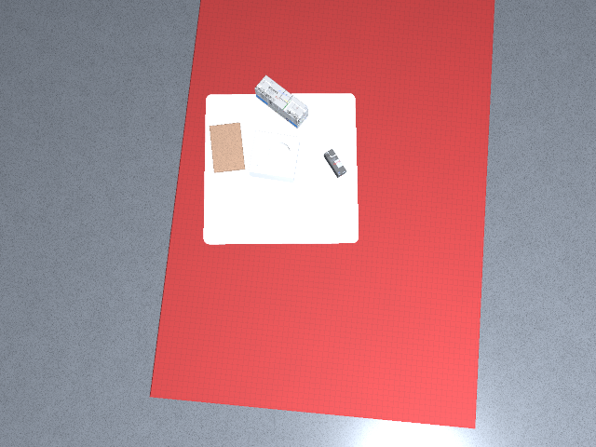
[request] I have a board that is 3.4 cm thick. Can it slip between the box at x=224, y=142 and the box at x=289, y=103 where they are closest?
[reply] Yes
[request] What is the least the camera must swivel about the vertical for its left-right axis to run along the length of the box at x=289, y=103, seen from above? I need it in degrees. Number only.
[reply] 39
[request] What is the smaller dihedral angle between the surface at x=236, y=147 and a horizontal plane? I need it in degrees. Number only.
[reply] 0
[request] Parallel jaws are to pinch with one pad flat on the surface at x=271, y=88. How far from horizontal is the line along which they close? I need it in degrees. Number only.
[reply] 90
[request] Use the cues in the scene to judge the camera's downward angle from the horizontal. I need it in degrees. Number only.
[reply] 82
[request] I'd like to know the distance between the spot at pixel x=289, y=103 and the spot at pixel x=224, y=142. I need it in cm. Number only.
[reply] 14.3
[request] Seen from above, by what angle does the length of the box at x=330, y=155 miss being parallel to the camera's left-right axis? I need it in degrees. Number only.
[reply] 58
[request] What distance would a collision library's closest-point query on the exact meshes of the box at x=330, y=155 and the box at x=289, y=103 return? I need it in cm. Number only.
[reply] 7.4
